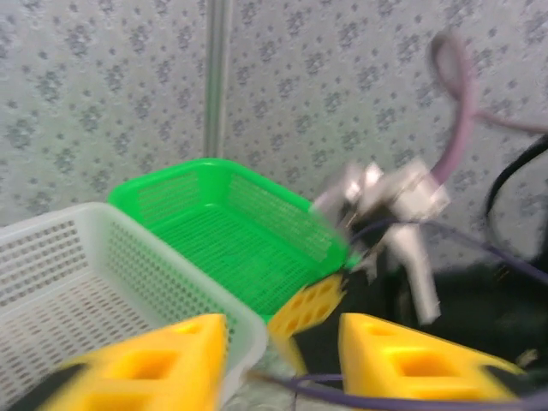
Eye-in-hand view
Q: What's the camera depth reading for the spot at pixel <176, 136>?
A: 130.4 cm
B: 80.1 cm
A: B
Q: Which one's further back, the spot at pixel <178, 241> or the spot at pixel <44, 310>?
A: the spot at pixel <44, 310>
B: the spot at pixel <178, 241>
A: B
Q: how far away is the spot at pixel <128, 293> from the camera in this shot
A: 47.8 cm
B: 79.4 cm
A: A
